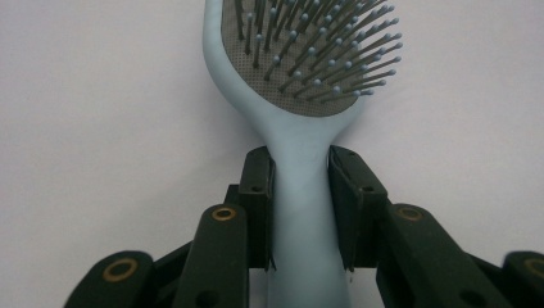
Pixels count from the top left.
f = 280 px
**In this picture, how far from the camera is pixel (458, 236)? (Unit: cm) Answer in a sentence.**
The z-distance from the camera to pixel (458, 236) is 10.3 centimeters.

**Based on this photo, what's the distance between the blue handle at (302, 217) and pixel (27, 204)? (Unit: cm) Answer in a sentence.**
The estimated distance from pixel (27, 204) to the blue handle at (302, 217) is 11.6 centimeters.

**What is the depth value of the blue handle at (302, 217)? (Unit: cm) Answer in a sentence.**
The blue handle at (302, 217) appears at a camera distance of 8.3 centimeters.

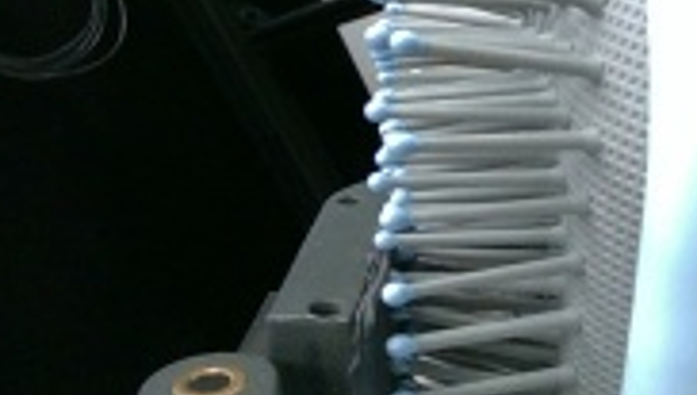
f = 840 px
**In this picture, how far from the camera is pixel (147, 343)? (Unit: cm) Answer in a sentence.**
The z-distance from the camera to pixel (147, 343) is 149.8 centimeters.

**Based on this photo, what's the distance between the hairbrush at (679, 170) and pixel (5, 59)? (Unit: cm) Answer in a sentence.**
The estimated distance from pixel (5, 59) to the hairbrush at (679, 170) is 143.6 centimeters.

**What is the depth value of the hairbrush at (679, 170)? (Unit: cm) Answer in a sentence.**
The hairbrush at (679, 170) appears at a camera distance of 6.5 centimeters.

